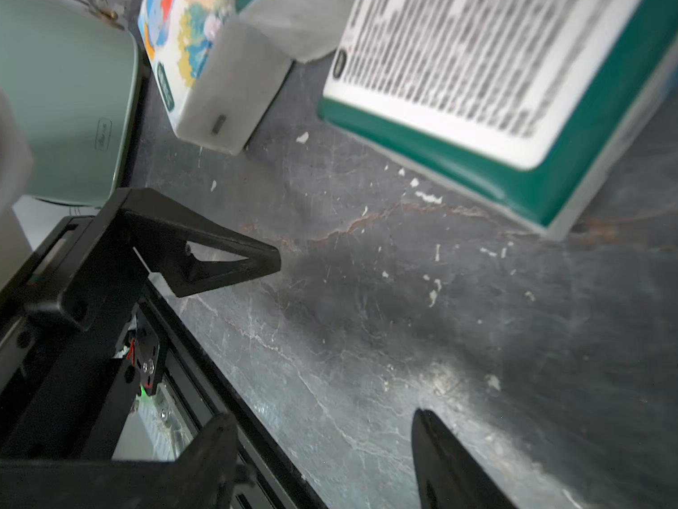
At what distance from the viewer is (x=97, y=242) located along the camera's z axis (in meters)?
0.128

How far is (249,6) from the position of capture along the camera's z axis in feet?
0.495

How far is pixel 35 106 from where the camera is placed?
1.057 feet

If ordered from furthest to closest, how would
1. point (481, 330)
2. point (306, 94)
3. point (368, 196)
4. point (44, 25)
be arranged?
point (44, 25) > point (306, 94) > point (368, 196) > point (481, 330)

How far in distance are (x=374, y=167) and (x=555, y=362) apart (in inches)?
4.43

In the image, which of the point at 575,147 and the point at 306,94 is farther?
the point at 306,94

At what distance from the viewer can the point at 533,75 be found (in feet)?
0.226

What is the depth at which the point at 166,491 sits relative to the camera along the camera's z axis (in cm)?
6.1

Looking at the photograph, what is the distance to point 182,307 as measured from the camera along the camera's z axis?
0.996ft

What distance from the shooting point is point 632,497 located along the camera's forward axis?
100 millimetres

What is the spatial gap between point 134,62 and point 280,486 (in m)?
0.467

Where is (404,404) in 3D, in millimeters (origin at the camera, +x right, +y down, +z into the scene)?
(32, 68, 149)

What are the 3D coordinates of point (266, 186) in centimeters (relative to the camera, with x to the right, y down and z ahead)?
(-5.5, -4.8, 22.4)

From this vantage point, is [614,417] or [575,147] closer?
[575,147]

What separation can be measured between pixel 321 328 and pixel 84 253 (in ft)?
0.403

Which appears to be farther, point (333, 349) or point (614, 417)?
point (333, 349)

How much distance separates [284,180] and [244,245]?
0.072m

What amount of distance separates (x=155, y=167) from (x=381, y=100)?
368mm

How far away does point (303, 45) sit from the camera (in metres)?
0.179

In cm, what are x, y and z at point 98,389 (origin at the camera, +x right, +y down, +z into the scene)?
(-11.1, 5.8, 13.3)

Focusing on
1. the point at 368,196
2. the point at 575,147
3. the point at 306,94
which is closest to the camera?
the point at 575,147

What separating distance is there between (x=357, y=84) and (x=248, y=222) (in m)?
0.161

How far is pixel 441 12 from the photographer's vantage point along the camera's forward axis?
0.270 feet
